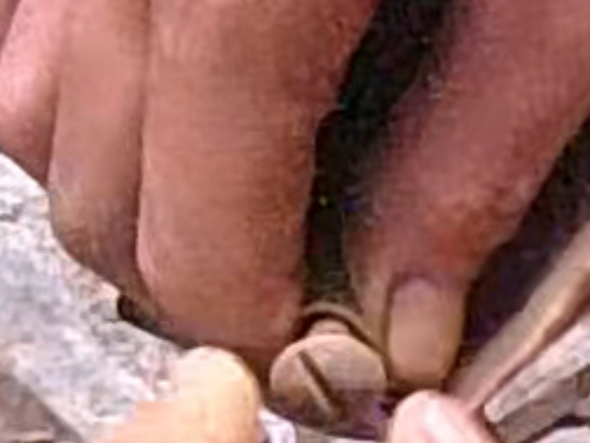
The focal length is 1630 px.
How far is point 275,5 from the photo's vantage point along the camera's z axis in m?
0.170

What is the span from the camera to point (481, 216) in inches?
7.63

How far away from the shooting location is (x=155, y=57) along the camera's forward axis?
0.180 meters

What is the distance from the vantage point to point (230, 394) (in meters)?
0.175

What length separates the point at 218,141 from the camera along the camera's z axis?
0.177m

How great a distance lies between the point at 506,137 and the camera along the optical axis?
7.47 inches

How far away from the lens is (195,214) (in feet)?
0.596

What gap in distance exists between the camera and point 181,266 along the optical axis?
0.185 m

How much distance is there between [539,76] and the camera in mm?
187
